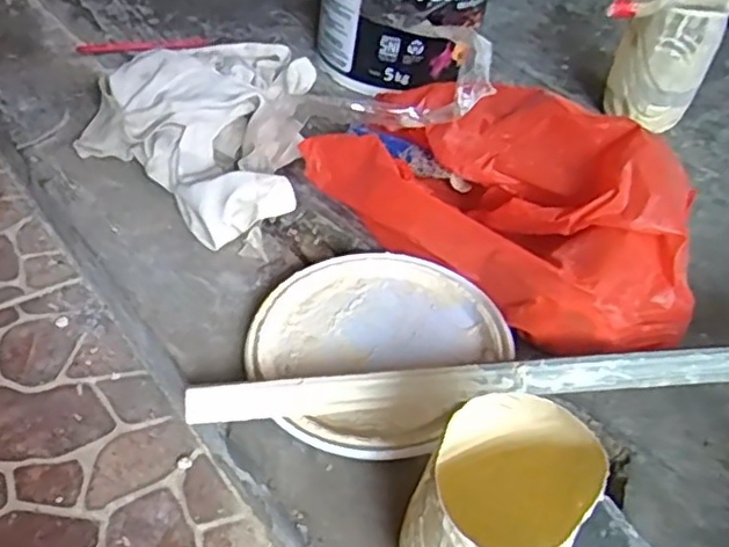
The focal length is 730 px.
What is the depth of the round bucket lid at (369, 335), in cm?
49.7
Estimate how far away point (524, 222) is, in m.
0.500
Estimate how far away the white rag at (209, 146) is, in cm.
65.7
